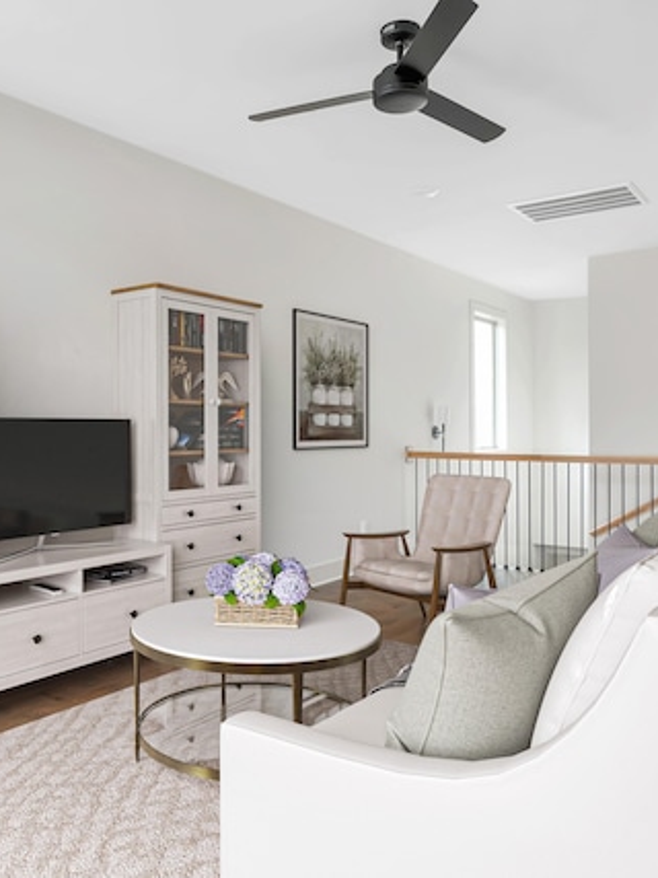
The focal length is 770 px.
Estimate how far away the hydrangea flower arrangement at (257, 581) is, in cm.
251.0
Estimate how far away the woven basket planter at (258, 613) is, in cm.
253.7
